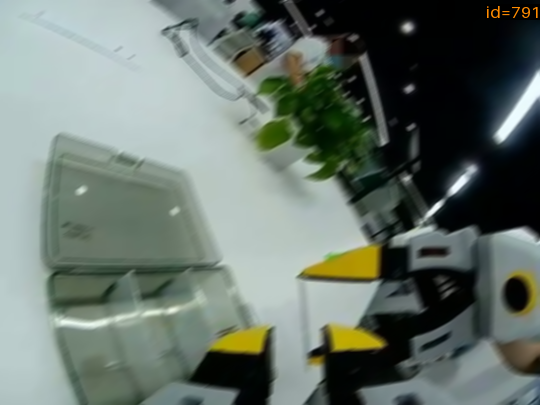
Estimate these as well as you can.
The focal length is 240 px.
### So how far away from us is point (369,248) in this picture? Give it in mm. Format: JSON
{"answer_mm": 134}

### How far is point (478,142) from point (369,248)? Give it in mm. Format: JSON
{"answer_mm": 4405}

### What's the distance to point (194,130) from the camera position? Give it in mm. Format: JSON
{"answer_mm": 412}

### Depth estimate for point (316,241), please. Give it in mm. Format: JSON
{"answer_mm": 637}

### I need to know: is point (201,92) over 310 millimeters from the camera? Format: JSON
{"answer": true}

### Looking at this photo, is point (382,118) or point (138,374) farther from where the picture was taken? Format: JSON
{"answer": "point (382,118)"}

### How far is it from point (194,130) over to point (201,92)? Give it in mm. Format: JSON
{"answer_mm": 187}

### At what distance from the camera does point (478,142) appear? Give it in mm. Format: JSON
{"answer_mm": 2807}

